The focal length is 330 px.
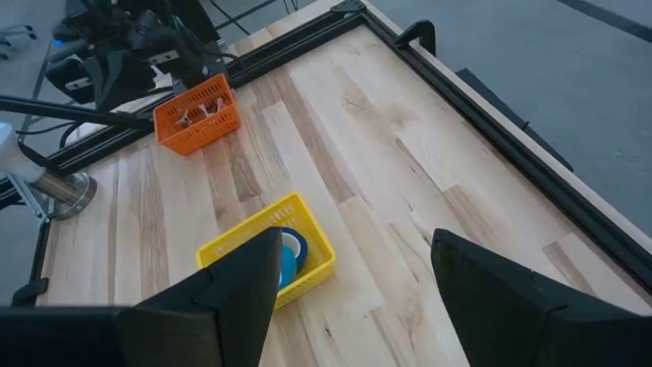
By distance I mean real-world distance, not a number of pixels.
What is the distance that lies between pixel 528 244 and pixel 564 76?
1539 mm

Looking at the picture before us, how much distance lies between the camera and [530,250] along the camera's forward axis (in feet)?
1.189

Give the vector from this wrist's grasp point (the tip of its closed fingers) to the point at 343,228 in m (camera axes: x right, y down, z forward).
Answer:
(0.013, 0.040, 0.332)

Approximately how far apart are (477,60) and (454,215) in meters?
1.608

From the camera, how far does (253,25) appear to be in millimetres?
2623

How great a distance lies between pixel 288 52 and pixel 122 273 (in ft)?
1.665

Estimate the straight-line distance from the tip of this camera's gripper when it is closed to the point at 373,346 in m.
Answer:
0.292

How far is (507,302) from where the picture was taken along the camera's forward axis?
68mm

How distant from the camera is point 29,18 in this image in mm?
4220

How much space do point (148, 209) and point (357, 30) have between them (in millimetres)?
534

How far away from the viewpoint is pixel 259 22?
2627 millimetres

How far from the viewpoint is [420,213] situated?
0.423 m

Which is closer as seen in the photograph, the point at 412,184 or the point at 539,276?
the point at 539,276

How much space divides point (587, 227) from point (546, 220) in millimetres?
37

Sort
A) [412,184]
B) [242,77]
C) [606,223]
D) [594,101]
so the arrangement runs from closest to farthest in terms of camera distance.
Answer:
[606,223] < [412,184] < [242,77] < [594,101]

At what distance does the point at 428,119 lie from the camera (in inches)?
19.78

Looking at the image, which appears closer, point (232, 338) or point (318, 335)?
point (232, 338)

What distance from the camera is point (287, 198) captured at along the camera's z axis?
42.5 centimetres

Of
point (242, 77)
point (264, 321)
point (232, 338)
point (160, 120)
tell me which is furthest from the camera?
point (242, 77)

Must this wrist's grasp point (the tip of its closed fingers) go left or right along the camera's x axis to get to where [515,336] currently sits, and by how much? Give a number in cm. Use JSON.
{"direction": "right", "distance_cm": 2.8}

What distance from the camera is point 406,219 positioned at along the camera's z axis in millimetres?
424

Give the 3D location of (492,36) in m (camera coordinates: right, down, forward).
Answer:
(0.907, -0.810, 1.787)

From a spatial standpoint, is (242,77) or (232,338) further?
(242,77)

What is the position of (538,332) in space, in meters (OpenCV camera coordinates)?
(0.039, 0.027, 0.060)

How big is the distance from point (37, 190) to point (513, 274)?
773 millimetres

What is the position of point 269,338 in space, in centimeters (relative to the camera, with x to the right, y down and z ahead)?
(-6.7, 18.2, 38.9)

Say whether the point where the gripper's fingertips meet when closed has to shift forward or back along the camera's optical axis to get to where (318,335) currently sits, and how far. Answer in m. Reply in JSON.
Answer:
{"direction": "forward", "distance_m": 0.267}
